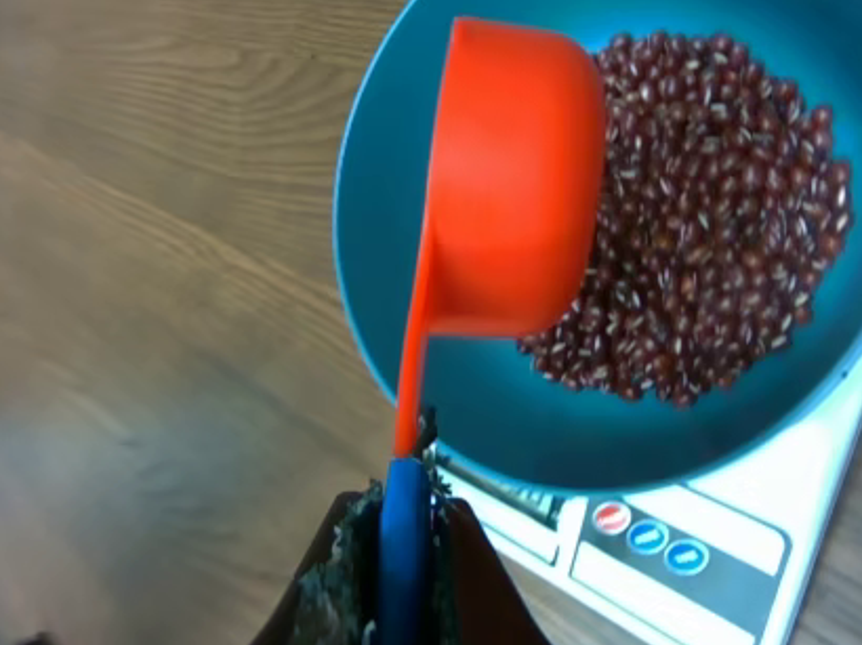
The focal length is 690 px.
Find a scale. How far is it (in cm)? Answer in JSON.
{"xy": [684, 557], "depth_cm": 23.4}
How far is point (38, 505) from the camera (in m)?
0.572
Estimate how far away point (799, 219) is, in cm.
19.3
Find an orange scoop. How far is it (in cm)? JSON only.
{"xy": [520, 127], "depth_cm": 11.7}
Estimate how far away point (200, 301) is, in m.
0.456
